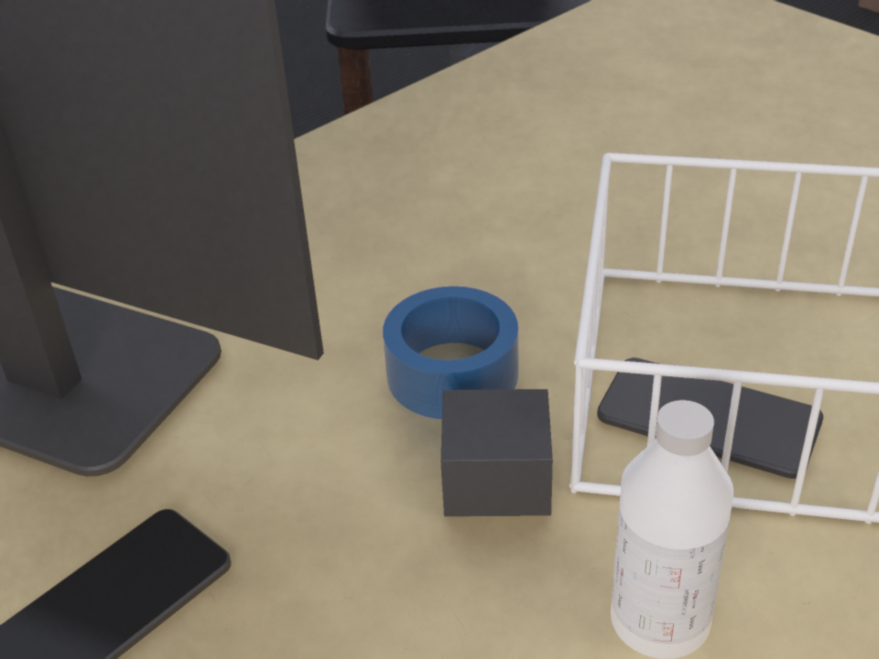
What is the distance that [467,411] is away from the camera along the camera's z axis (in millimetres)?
816

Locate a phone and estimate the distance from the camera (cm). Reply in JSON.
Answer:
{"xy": [757, 422], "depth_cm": 86.4}

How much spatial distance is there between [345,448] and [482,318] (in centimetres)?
15.4

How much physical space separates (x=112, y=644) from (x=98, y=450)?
0.579 ft

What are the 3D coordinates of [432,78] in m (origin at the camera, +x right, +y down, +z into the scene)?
(-0.008, -0.282, 1.316)

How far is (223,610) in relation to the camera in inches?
30.08

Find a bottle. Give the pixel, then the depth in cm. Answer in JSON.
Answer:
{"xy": [671, 536], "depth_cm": 65.0}

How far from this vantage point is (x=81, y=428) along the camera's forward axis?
887mm

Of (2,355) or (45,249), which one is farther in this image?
(2,355)

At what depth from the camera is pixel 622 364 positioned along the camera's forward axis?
0.75 meters

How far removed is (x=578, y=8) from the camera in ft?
4.72

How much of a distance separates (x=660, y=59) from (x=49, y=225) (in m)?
0.76

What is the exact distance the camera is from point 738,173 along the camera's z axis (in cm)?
113.8

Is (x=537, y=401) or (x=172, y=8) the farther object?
(x=537, y=401)

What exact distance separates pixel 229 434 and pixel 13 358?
0.594 ft

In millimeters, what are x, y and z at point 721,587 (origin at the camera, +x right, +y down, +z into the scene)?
(183, 167, 761)

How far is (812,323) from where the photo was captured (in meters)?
0.96

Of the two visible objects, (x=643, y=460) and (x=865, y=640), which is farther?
(x=865, y=640)

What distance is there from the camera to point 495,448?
2.582 ft
